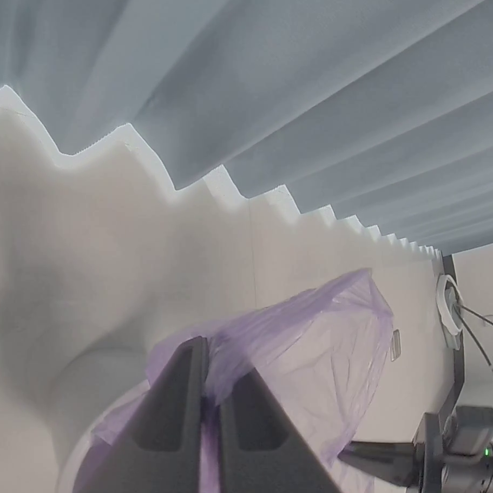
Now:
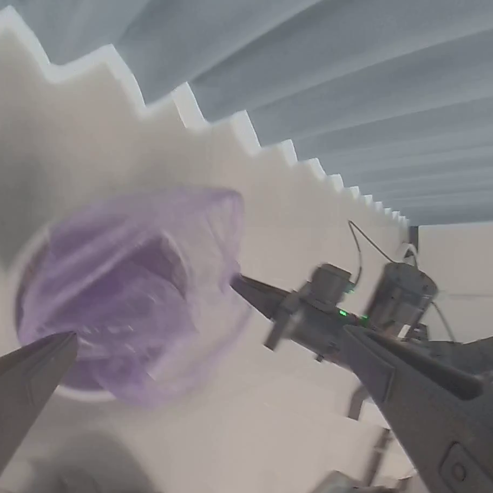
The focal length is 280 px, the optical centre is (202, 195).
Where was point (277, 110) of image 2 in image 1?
[323, 174]
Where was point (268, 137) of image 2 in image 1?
[309, 203]
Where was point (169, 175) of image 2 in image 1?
[208, 263]
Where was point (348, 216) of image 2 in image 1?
[387, 263]
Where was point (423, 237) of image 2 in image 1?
[458, 265]
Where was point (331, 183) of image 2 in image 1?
[369, 235]
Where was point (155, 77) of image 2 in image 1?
[187, 156]
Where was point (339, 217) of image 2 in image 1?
[379, 266]
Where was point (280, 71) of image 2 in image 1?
[334, 134]
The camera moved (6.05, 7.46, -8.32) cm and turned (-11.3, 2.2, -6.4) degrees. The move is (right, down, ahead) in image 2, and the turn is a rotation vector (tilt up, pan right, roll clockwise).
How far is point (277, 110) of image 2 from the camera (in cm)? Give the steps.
Match in image 1: (323, 174)
Lens distortion: too large to triangulate
Depth: about 66.9 cm
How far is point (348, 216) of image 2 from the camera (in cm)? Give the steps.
Match in image 1: (387, 263)
Lens distortion: too large to triangulate
Depth: about 123.4 cm
